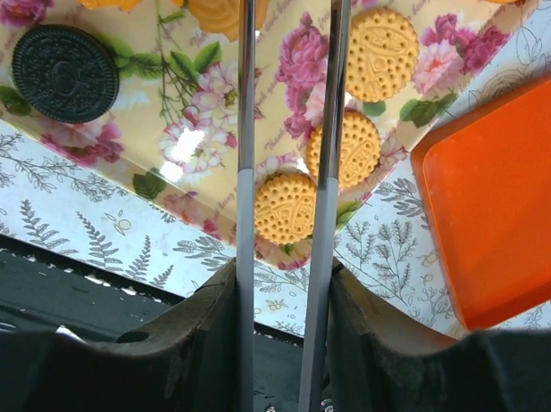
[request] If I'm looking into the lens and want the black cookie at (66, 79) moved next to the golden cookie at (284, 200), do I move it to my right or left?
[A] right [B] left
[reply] B
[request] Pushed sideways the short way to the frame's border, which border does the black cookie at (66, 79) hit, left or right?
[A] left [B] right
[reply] A
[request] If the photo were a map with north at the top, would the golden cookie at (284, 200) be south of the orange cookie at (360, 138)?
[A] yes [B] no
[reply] A
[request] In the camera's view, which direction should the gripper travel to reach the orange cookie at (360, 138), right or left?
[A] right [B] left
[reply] A
